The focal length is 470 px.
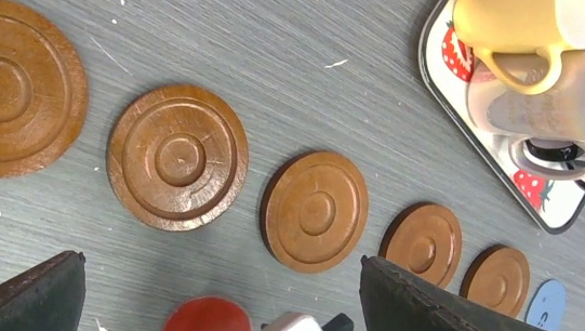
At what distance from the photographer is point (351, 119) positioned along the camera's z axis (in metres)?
0.436

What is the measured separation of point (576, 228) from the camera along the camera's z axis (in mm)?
667

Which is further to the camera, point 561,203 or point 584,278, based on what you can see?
point 584,278

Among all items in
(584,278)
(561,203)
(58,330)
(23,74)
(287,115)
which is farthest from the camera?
(584,278)

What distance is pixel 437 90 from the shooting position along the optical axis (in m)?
0.470

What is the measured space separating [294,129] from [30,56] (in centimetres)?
21.0

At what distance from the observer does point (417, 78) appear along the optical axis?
0.473 m

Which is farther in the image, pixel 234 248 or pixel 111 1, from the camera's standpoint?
pixel 234 248

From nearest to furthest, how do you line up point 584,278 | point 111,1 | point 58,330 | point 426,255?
1. point 58,330
2. point 111,1
3. point 426,255
4. point 584,278

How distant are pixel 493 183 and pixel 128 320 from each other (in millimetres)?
425

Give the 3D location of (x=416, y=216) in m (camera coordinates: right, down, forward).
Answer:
(0.122, 0.052, 0.483)

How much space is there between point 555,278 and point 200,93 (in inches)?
22.06

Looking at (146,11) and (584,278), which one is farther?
(584,278)

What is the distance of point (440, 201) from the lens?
1.692ft

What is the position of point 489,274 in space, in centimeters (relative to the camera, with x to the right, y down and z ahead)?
(22.5, 12.7, 56.5)

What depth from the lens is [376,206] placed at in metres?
0.467

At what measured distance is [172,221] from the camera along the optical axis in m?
0.343

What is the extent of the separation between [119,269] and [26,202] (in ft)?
0.274

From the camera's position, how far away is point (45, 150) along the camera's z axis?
28.9 cm

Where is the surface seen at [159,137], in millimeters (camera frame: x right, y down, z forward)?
(-97, -20, 333)

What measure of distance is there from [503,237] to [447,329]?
21.32 inches

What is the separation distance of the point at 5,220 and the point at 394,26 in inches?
14.21

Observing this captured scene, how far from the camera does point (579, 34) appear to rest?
1.361 ft
